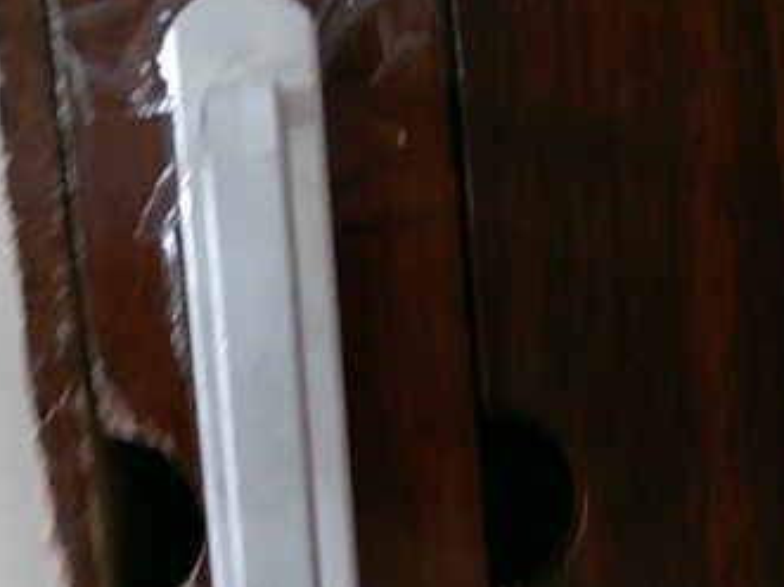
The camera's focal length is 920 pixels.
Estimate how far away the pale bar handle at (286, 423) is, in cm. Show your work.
Real span ~ 2.8 cm
Edges: (200, 431), (344, 419)
Span in pixels = sqrt((344 - 200)**2 + (431 - 419)**2) = 144 px
Depth = focal length * real span / span in pixels = 920 * 2.8 / 144 = 17.9 cm
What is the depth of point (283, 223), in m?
0.174
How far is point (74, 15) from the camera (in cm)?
18.7
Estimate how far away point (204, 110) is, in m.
0.173
